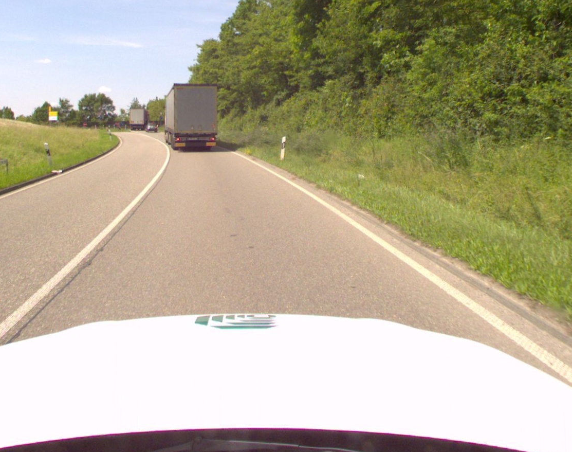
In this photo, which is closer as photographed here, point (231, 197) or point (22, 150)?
point (231, 197)

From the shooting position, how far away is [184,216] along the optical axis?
8410 mm

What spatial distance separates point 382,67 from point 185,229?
15265 millimetres

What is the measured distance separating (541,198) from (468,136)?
10.6ft

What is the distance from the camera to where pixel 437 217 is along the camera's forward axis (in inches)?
288

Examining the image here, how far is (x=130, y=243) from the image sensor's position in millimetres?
6499

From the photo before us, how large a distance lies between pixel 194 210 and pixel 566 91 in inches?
278

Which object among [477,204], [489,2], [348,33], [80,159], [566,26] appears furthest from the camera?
[348,33]

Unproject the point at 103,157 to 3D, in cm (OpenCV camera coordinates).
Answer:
(-948, -341, 2470)

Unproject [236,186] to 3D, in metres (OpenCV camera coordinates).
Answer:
(-1.27, -0.96, 12.32)

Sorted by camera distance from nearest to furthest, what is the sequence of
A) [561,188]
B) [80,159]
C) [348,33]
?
1. [561,188]
2. [80,159]
3. [348,33]

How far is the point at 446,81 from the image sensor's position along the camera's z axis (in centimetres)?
1409

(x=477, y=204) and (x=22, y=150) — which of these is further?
(x=22, y=150)

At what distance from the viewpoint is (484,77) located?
37.1 feet

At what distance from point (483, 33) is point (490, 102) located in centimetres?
321

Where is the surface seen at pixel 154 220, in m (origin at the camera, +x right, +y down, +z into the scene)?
(-2.16, -0.09, 8.03)

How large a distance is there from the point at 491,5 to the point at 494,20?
99 cm

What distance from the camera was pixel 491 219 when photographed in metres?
7.34

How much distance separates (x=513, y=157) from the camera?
9.67 m

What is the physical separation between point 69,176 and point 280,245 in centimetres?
1173

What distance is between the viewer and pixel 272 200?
10.1 metres

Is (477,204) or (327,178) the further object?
(327,178)

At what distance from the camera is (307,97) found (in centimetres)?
3009
